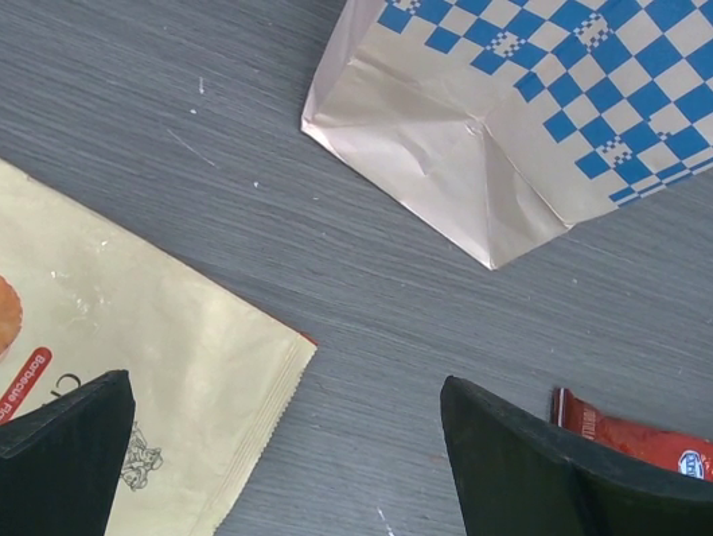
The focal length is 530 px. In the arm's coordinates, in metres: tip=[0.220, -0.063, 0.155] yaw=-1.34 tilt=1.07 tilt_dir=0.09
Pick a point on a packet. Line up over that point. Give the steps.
Packet: pixel (7, 295)
Where the gripper would land: (222, 398)
Offset right in the picture ≈ -0.104 m
Offset up in the picture ≈ 0.045 m
Picture right, in the arm's axes = (cos(yaw), sin(yaw)) = (cos(-1.34), sin(-1.34)) = (0.229, -0.973)
Picture up, in the arm's axes = (-sin(yaw), cos(yaw)) = (0.973, 0.229)
Move = offset right * picture right + offset up * picture up = -0.104 * (0.229, -0.973) + 0.045 * (0.973, 0.229) = (0.020, 0.111) m
New position = tip + move = (0.220, -0.063) + (0.020, 0.111) = (0.240, 0.048) m
Distance to move = sqrt(0.020^2 + 0.111^2) = 0.113 m
Lined up before the move (within 0.02 m)? 0.113 >= 0.02, so no
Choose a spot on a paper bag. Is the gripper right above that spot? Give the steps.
Paper bag: pixel (513, 120)
Where the gripper would land: (222, 398)
Offset right in the picture ≈ 0.122 m
Offset up in the picture ≈ 0.132 m
Picture right, in the arm's axes = (cos(yaw), sin(yaw)) = (cos(-1.34), sin(-1.34)) = (0.229, -0.973)
Picture up, in the arm's axes = (-sin(yaw), cos(yaw)) = (0.973, 0.229)
Move = offset right * picture right + offset up * picture up = 0.122 * (0.229, -0.973) + 0.132 * (0.973, 0.229) = (0.156, -0.088) m
New position = tip + move = (0.220, -0.063) + (0.156, -0.088) = (0.376, -0.151) m
Distance to move = sqrt(0.156^2 + (-0.088)^2) = 0.179 m
Lined up (within 0.02 m)? 0.179 >= 0.02, so no
